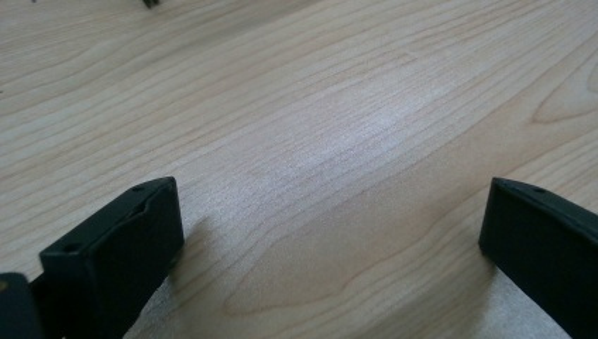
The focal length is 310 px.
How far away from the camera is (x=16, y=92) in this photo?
0.415 feet

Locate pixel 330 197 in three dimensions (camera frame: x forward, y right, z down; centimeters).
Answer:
(10.5, 1.1, 0.9)

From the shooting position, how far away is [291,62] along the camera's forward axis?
0.434 feet

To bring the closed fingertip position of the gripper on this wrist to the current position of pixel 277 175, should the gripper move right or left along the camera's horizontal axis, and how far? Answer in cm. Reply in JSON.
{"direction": "left", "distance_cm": 1.7}

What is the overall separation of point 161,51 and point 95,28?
0.038m

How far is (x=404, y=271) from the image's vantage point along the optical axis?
93mm

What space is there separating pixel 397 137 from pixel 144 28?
12.5 centimetres

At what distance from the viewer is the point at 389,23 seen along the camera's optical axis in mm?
143

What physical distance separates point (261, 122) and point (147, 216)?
60mm

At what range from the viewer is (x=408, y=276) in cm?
9.3

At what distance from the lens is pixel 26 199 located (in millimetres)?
105

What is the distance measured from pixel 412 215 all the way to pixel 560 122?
0.073 meters

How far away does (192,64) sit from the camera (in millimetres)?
132

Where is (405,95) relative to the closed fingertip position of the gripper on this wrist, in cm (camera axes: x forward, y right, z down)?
(1.0, 3.3, -3.8)

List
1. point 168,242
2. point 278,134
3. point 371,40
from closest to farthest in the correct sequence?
1. point 168,242
2. point 278,134
3. point 371,40

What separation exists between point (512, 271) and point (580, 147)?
7.1 cm

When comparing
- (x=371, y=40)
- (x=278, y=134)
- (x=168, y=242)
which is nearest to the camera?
(x=168, y=242)

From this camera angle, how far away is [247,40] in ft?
0.454

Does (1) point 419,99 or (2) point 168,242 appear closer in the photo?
(2) point 168,242

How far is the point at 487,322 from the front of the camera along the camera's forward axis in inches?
3.42

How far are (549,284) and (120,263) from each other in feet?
0.298

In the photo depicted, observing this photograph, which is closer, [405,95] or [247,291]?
[247,291]

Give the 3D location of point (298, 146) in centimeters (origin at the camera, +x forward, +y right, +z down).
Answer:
(11.4, 0.0, -0.9)

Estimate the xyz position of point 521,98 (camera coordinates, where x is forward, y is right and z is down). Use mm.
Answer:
(123, 90, -29)

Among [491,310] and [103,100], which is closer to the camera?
[491,310]

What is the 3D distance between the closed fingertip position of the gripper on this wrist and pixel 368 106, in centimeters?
3.8

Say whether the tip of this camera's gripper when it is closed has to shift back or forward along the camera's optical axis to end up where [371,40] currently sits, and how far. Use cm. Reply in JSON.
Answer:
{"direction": "forward", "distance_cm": 2.4}
